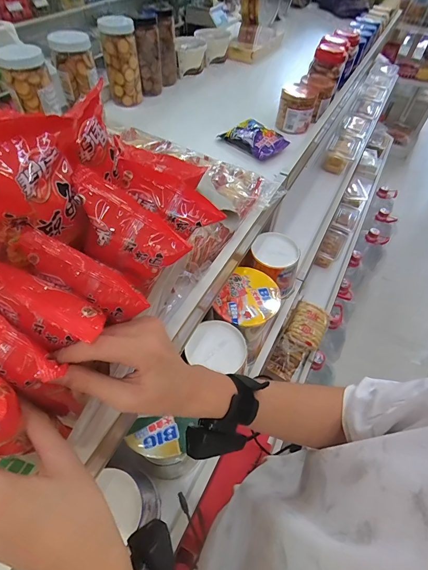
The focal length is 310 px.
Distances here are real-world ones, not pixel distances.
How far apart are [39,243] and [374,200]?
2.011 metres

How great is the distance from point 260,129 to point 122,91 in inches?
17.96

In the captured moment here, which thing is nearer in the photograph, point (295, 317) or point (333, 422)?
point (333, 422)

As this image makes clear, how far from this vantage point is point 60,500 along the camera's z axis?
210mm

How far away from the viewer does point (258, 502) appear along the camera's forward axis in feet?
1.244

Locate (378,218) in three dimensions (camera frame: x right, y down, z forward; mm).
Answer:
(931, -376, 1747)

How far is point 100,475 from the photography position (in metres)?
0.436

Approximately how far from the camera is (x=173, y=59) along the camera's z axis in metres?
1.095

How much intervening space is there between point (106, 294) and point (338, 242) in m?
1.461

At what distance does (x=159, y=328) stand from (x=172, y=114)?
113.5 cm

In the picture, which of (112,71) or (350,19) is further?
(350,19)

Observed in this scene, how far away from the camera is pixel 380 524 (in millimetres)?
212

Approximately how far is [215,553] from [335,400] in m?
0.279

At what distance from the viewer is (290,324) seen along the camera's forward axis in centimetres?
117.8

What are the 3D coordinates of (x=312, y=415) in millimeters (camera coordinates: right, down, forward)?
(117, 156, 363)

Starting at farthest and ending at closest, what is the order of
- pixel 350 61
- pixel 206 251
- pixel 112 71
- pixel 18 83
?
pixel 350 61 → pixel 112 71 → pixel 18 83 → pixel 206 251

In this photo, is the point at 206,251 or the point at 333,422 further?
the point at 206,251

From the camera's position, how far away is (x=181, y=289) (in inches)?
19.71

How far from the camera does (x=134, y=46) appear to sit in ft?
2.935

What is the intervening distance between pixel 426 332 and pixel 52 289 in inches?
84.23

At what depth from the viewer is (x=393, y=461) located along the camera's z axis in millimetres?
244

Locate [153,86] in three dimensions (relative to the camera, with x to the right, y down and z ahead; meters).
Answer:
(-0.200, -0.654, 1.035)

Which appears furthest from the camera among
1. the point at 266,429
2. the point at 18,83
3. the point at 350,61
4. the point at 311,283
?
the point at 311,283
